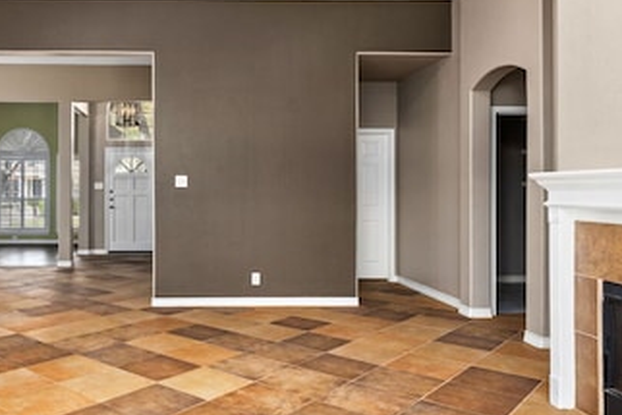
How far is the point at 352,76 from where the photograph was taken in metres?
5.80

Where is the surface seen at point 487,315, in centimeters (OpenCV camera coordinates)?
(154, 98, 555)

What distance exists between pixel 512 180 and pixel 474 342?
3.66 metres

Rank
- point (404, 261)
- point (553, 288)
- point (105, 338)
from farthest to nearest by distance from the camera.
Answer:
point (404, 261) → point (105, 338) → point (553, 288)

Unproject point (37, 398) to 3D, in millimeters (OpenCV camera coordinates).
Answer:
(-1505, 1062, 2840)

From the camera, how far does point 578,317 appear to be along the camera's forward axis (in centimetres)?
335

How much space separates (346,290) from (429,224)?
1.38 m

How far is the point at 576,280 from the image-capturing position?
11.1 feet

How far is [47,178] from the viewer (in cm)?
1127

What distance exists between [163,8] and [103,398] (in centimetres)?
392

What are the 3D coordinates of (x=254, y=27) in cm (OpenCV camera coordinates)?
(-60, -181, 557)

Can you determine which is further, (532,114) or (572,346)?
(532,114)

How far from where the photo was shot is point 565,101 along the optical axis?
11.1ft

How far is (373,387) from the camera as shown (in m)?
3.44

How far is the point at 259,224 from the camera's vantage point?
5.63m

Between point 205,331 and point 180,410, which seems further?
point 205,331

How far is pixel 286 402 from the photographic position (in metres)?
3.09

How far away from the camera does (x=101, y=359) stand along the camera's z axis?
11.8ft

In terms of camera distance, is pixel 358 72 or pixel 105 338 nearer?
pixel 105 338

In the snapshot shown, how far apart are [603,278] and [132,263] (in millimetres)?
6821

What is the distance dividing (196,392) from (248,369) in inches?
21.3

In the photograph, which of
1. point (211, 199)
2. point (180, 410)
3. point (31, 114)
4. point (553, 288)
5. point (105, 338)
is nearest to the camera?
point (180, 410)

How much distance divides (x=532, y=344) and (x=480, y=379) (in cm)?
107
